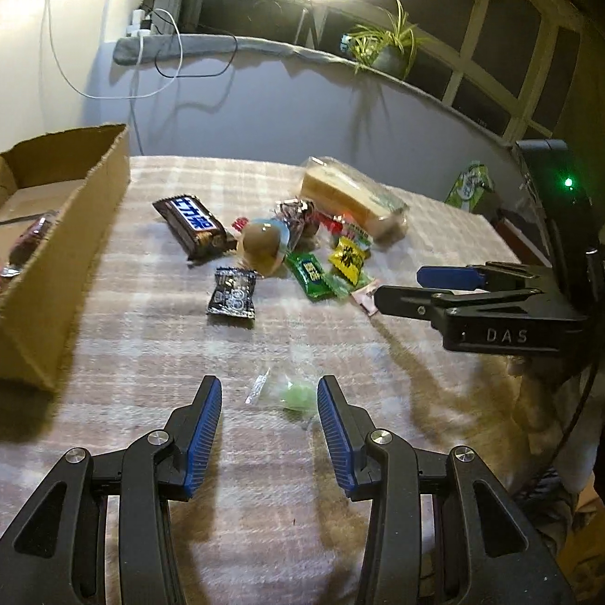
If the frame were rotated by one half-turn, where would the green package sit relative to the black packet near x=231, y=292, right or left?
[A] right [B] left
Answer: B
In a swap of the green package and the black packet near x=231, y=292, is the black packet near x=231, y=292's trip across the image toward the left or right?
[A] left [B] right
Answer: B
